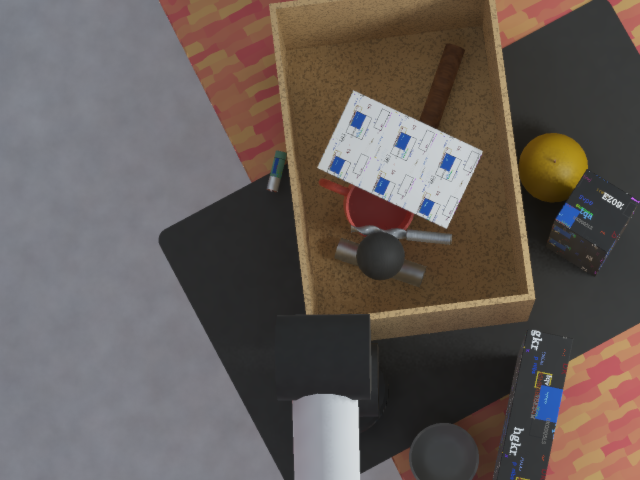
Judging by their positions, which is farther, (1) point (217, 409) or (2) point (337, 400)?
(1) point (217, 409)

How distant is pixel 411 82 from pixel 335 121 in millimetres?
106

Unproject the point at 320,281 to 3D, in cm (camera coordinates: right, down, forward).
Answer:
(0.1, 5.1, 301.0)

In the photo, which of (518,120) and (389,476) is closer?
(518,120)

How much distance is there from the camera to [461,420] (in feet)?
9.783

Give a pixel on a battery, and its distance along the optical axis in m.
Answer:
[276,171], 3.021 m

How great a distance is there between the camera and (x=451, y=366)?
299.1 cm

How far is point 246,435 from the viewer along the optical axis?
11.933ft

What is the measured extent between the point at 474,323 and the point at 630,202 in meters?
0.269

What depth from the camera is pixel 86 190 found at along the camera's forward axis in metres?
3.702

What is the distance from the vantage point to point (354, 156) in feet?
9.327

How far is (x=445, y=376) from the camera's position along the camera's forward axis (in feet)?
9.808

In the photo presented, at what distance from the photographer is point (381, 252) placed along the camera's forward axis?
2.842 m

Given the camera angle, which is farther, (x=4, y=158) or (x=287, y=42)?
(x=4, y=158)

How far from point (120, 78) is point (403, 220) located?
2.864 ft

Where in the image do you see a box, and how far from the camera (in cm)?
(400,159), 284.0 cm

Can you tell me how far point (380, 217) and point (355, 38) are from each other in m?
0.230

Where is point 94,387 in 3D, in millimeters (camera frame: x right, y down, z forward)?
(-336, 220, 3658)

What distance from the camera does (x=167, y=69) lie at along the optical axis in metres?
3.724
